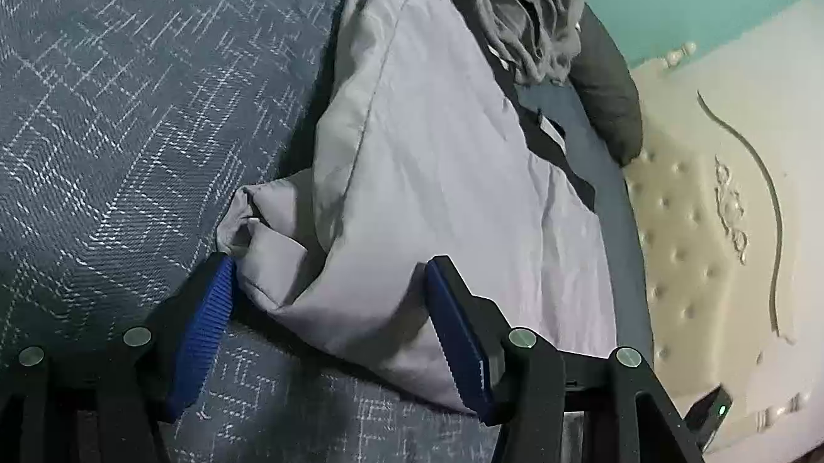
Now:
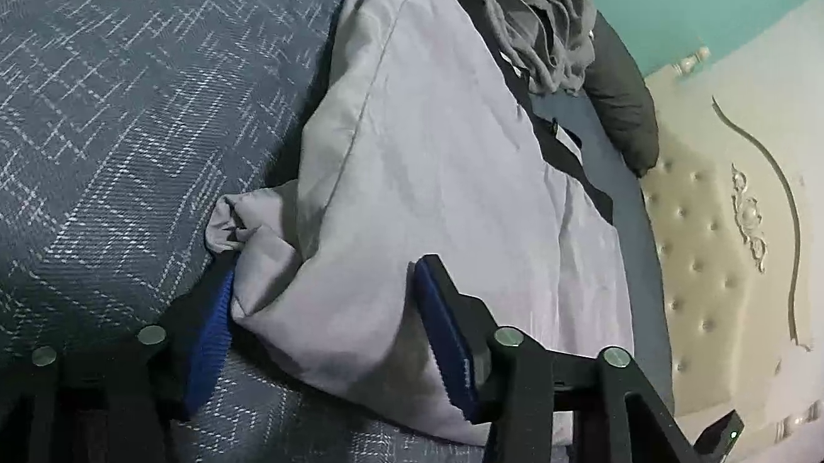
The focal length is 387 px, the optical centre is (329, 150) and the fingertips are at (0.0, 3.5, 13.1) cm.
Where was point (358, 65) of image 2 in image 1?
[365, 66]
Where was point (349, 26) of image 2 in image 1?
[352, 26]
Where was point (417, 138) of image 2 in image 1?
[419, 134]
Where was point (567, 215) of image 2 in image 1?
[549, 203]
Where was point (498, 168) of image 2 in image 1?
[492, 161]
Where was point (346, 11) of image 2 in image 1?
[348, 10]
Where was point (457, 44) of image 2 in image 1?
[452, 43]
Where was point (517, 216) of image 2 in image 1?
[510, 207]
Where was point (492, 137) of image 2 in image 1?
[486, 132]
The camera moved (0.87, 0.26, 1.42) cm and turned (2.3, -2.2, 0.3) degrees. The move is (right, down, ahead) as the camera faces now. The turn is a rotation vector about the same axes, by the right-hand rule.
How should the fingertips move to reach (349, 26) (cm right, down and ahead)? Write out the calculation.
Match in image 1: (352, 26)
Lens distortion: small
With the camera's turn undone = (352, 26) rotated by (-2.3, 2.2, -0.3) degrees = (366, 42)
Shift in x = 366 - 349 = 17 px
Pixels from centre = 366 - 329 = 37 px
Depth = (focal length * move right - pixels from centre * move ahead) / shift = (387 * 0.87 - 37 * 1.42) / 17 = (336.69 - 52.54) / 17 = 284.15 / 17 = 16.7 cm
Right of the camera ~ 0.9 cm
Down from the camera ~ -5.5 cm
Offset = (right, down, depth) - fingertips = (0.9, -5.5, 16.7) - (0.0, 3.5, 13.1) = (0.9, -9.0, 3.6) cm
Would closing now pinch that exact spot? no
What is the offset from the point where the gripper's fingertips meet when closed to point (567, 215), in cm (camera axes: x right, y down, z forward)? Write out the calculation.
Match in image 1: (549, 203)
Lens distortion: too large to triangulate
Estimated depth ~ 29.2 cm
Right of the camera ~ 21.1 cm
Down from the camera ~ 5.8 cm
Offset = (right, down, depth) - fingertips = (21.1, 5.8, 29.2) - (0.0, 3.5, 13.1) = (21.1, 2.3, 16.1) cm
Would closing now pinch that exact spot? no
